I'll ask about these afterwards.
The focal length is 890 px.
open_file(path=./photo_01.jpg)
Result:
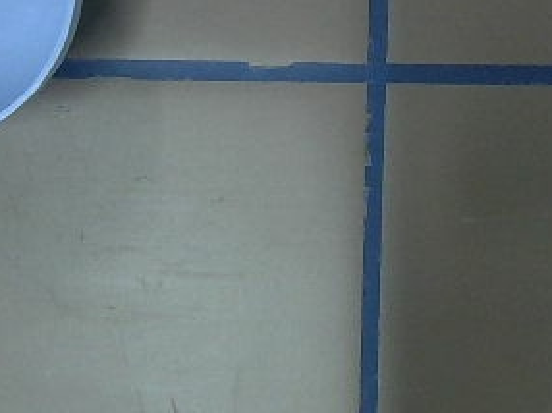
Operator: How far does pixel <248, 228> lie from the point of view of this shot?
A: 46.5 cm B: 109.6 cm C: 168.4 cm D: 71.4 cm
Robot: A
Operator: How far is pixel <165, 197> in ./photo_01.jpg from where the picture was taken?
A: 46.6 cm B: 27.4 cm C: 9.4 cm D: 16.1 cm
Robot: A
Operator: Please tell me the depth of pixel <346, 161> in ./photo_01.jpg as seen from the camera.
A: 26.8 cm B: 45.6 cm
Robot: B
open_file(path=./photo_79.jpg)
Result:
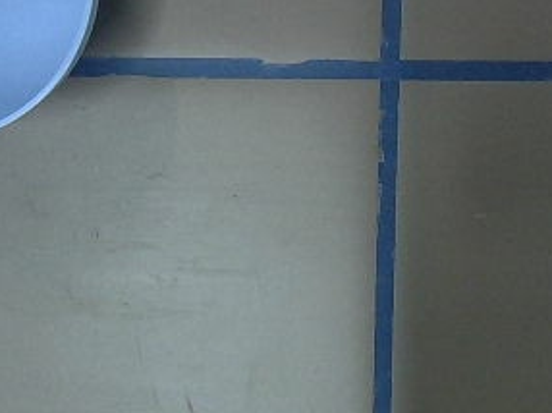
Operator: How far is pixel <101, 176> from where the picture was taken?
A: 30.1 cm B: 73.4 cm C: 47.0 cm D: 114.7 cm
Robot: C
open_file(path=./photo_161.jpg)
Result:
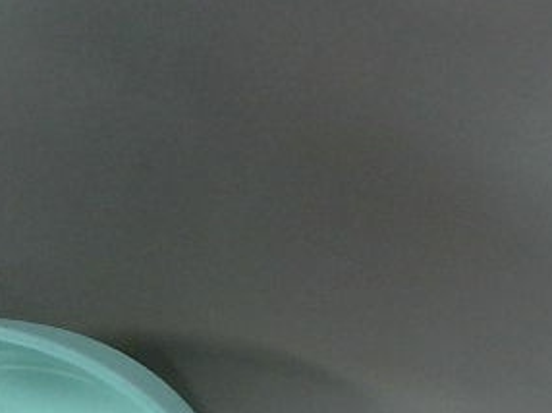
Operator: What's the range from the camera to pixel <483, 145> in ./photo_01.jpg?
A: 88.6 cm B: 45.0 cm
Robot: B
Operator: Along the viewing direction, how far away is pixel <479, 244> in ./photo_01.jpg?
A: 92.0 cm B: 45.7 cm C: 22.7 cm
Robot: B
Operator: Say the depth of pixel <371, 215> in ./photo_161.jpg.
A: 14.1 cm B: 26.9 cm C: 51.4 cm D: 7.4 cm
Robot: B
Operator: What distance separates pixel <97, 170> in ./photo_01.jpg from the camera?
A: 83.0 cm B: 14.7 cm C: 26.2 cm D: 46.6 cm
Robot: D
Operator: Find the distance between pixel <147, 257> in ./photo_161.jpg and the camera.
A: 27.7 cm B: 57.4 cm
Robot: A
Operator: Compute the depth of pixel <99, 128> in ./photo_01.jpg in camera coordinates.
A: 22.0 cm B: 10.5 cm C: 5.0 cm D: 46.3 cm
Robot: D
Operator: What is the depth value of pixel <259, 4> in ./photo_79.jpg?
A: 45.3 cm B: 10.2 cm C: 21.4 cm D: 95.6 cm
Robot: A
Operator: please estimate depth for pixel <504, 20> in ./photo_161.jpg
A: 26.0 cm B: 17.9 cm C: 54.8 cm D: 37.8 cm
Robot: A
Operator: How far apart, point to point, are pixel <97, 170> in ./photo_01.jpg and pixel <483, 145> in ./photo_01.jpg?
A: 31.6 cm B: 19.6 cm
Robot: B
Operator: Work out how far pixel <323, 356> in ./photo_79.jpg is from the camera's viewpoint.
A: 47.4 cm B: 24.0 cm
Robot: A
